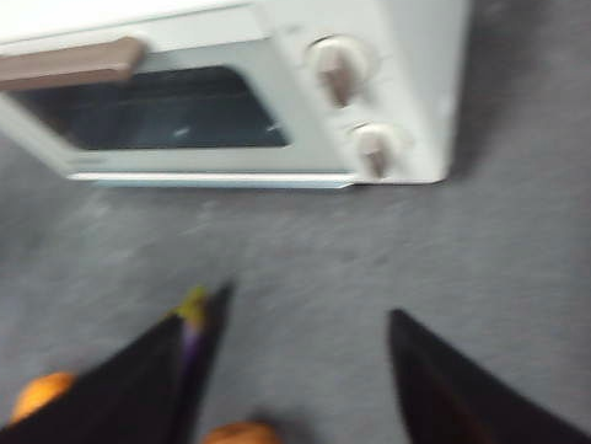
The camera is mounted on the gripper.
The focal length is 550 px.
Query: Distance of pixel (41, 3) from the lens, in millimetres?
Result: Pixel (41, 3) is at a depth of 346 mm.
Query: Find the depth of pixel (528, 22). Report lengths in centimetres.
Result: In this image, the depth of pixel (528, 22) is roughly 44.9 cm.
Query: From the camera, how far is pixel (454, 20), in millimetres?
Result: The camera is separated from pixel (454, 20) by 383 mm.
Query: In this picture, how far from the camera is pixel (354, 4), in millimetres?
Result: In camera coordinates, pixel (354, 4) has a depth of 253 mm.
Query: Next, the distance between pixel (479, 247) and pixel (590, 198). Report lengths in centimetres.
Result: The straight-line distance between pixel (479, 247) and pixel (590, 198) is 7.5 cm.
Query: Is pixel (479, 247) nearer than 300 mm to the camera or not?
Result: Nope.
